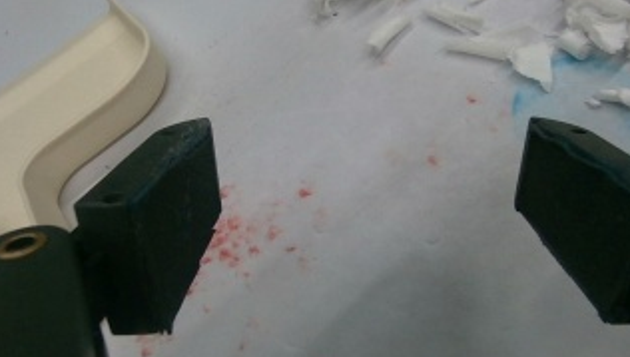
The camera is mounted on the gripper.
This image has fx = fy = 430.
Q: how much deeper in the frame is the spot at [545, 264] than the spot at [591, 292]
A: Roughly 0.036 m
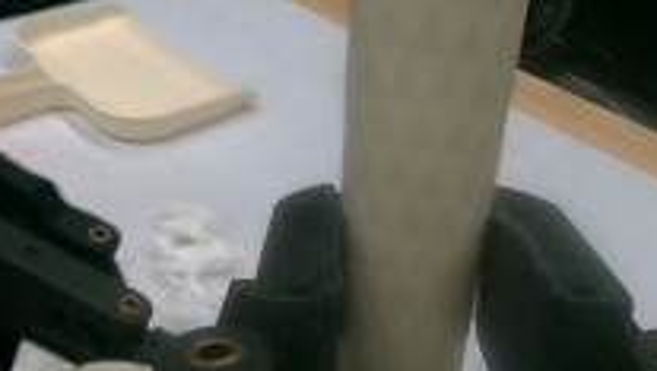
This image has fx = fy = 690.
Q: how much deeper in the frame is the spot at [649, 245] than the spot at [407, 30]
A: Roughly 0.318 m
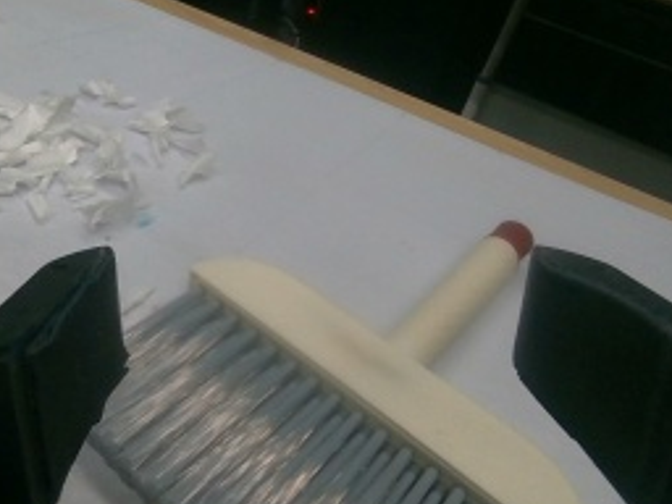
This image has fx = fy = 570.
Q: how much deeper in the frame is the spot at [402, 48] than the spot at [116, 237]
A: Roughly 1.547 m
